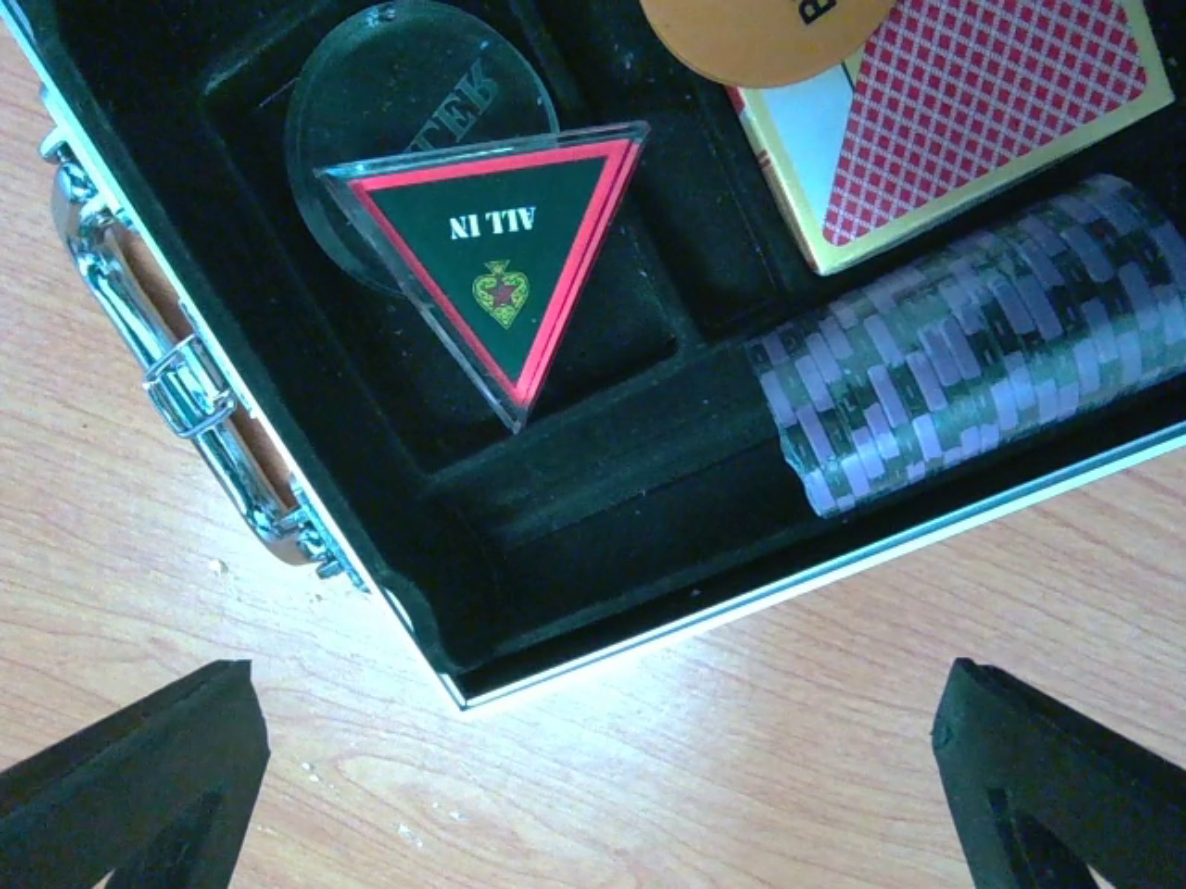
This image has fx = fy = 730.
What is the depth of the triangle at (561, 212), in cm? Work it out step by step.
Physical size: about 5.4 cm
Opposite edges: (430, 306), (639, 158)
Size in pixels = sqrt((639 - 430)^2 + (306 - 158)^2) = 256 px
Depth = focal length * physical size / size in pixels = 730 * 5.4 / 256 = 15.4 cm
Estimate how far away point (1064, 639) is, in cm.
18.3
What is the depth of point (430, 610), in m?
0.165
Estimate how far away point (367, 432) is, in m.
0.168
